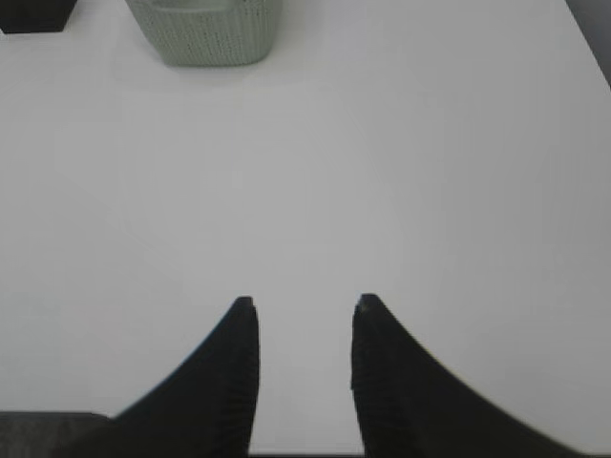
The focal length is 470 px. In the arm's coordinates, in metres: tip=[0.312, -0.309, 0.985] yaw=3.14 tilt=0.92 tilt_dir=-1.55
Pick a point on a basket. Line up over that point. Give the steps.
Basket: at (204, 33)
Going straight down, the gripper lands at: (308, 403)
Error right in the image ≈ -0.096 m
Error up in the image ≈ 0.335 m
Image right, in the arm's axes = (cos(yaw), sin(yaw)) = (cos(3.14), sin(3.14)) = (-1.000, 0.002)
Image up, in the arm's axes = (-sin(yaw), cos(yaw)) = (-0.002, -1.000)
Move = error right × image right + error up × image up = -0.096 × (-1.000, 0.002) + 0.335 × (-0.002, -1.000) = (0.095, -0.335) m
Goal = tip + move = (0.312, -0.309) + (0.095, -0.335) = (0.407, -0.644) m
Length of the move = √(0.095² + (-0.335)²) = 0.348 m
Lined up before the move (within 0.02 m)? 0.348 ≥ 0.02, so no
